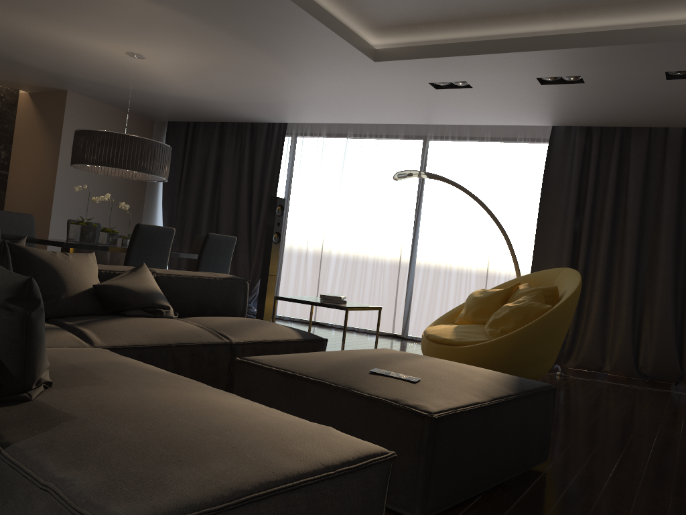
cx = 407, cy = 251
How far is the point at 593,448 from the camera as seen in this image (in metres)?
3.16

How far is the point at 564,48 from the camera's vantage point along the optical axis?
4.13m

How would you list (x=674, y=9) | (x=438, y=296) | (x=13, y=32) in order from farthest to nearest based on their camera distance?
(x=438, y=296) > (x=13, y=32) > (x=674, y=9)

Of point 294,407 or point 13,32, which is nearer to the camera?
point 294,407

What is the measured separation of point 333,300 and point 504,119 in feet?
10.2

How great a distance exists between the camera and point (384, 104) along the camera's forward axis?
6.05 metres

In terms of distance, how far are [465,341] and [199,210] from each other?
207 inches

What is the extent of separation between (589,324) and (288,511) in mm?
5319

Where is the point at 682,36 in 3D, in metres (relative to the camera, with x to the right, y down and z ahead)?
(1.77, -1.38, 3.79)

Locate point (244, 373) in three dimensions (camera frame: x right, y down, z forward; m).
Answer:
(-0.70, 0.52, 2.51)

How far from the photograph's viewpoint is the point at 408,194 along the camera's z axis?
23.7 feet

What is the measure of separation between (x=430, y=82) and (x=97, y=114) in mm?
4632

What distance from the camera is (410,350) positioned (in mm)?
6214

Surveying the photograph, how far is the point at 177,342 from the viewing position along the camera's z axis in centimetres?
273

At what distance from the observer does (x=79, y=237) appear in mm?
4967

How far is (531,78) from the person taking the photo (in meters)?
4.81

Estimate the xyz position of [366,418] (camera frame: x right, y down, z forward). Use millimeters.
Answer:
(-148, 586, 2078)

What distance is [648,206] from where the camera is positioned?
5.98 m

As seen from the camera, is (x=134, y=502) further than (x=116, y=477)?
No

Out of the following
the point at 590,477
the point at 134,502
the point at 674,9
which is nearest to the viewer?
the point at 134,502

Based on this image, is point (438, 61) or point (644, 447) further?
point (438, 61)

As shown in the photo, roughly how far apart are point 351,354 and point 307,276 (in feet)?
16.7

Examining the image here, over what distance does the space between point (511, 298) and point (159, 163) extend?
329cm
